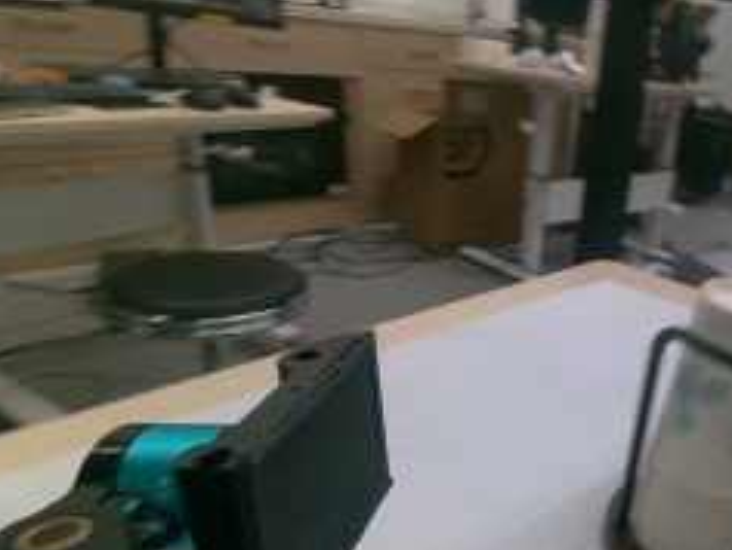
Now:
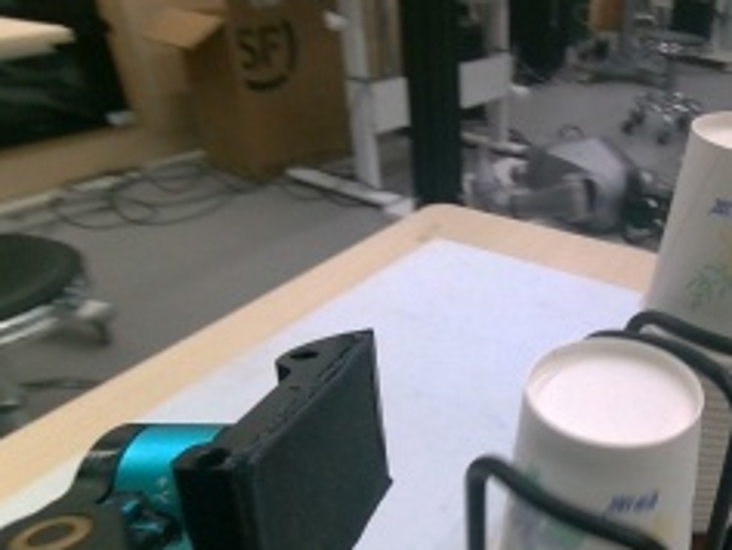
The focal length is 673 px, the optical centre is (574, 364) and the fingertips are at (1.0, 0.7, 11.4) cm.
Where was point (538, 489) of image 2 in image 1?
[706, 343]
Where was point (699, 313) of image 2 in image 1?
out of view
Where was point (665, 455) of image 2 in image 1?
out of view
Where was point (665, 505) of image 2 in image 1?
out of view
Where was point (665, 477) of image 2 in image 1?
out of view
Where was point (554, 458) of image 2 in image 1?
[716, 328]
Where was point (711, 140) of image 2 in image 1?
out of view
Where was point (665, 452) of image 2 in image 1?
out of view
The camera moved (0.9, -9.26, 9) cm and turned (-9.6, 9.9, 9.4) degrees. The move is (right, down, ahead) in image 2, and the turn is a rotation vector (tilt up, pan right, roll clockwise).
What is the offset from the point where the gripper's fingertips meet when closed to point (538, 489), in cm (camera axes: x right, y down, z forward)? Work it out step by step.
Same point in image 1: (706, 343)
Lens distortion: small
With the camera's turn undone = (706, 343) rotated by (9.6, -9.9, -9.4) degrees = (575, 218)
Shift in y = 218 - 489 = -271 px
Pixels from centre = 218 - 364 = -146 px
Depth = (focal length * move down - pixels from centre * move ahead) / shift = (673 * (-9.26) - (-146) * 9) / (-271) = (-6231.98 - (-1314)) / (-271) = -4917.98 / (-271) = 18.1 cm
Right of the camera = (x - centre x) * depth / focal length = (538 - 574) * 18.1 / 673 = -1.0 cm
Down from the camera = (y - centre y) * depth / focal length = (489 - 364) * 18.1 / 673 = 3.4 cm
From the fingertips = (right, down, depth) - fingertips = (-1.0, 3.4, 18.1) - (1.0, 0.7, 11.4) = (-2.0, 2.7, 6.7) cm
Between the fingers? no
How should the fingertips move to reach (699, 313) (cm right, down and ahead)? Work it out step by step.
Same point in image 1: out of view, so can't triangulate
Estimated depth: about 25.7 cm
Right of the camera = (x - centre x) * depth / focal length = (699 - 574) * 25.7 / 673 = 4.8 cm
Down from the camera = (y - centre y) * depth / focal length = (313 - 364) * 25.7 / 673 = -1.9 cm
From the fingertips = (right, down, depth) - fingertips = (4.8, -1.9, 25.7) - (1.0, 0.7, 11.4) = (3.8, -2.6, 14.3) cm
Between the fingers? no
